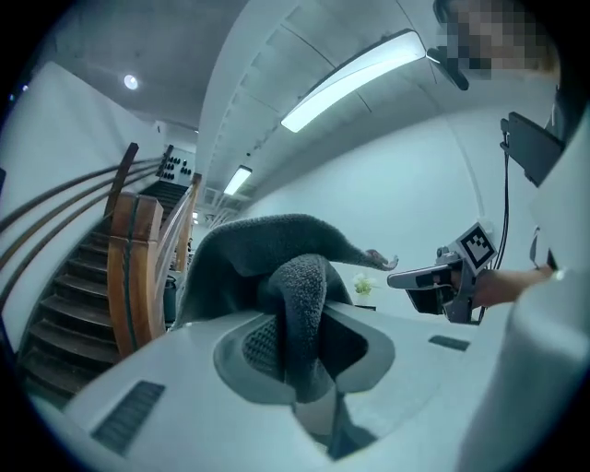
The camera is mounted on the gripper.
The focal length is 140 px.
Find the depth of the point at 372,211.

Approximately 0.98 meters.

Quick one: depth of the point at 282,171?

Approximately 2.13 meters.

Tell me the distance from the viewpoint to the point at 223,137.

Approximately 1.69 meters.

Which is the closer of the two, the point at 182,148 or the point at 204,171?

The point at 204,171.

